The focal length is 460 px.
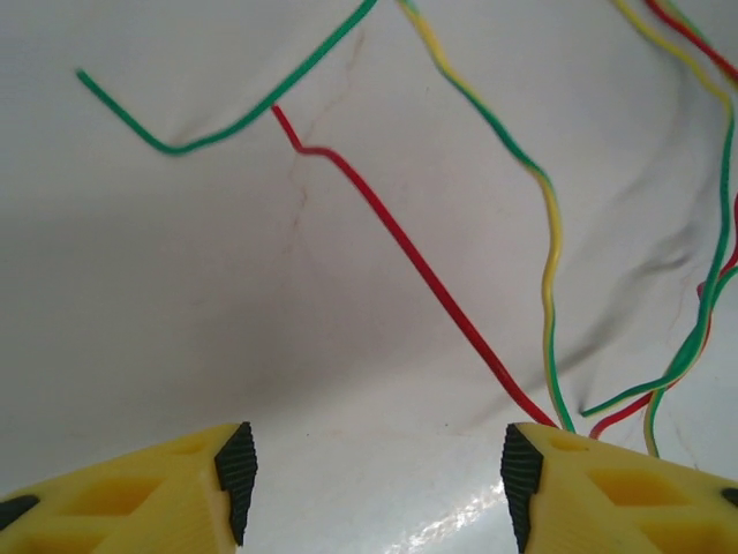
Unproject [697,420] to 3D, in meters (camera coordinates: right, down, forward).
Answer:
(0.135, 0.059, 0.185)

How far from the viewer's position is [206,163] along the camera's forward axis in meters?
0.145

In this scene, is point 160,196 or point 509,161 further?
point 509,161

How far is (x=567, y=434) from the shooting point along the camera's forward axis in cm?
8.3

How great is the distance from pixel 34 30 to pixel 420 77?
4.91 inches

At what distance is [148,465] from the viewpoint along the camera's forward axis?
7.3cm

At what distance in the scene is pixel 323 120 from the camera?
0.157 m

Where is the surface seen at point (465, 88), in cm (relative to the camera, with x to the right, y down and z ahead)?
(3.7, -7.2, 17.3)

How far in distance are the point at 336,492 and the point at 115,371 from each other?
7.7 centimetres

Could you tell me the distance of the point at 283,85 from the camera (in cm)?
15.4

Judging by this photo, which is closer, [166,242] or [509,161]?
[166,242]

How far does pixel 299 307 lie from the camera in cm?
14.8

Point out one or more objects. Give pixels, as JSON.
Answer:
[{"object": "red cable", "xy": [405, 248]}]

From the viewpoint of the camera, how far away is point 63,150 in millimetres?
135

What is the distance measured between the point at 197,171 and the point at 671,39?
0.214m

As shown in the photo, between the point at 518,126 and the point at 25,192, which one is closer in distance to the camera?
the point at 25,192

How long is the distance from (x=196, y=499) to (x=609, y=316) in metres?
0.165

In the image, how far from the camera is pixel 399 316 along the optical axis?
0.513 ft
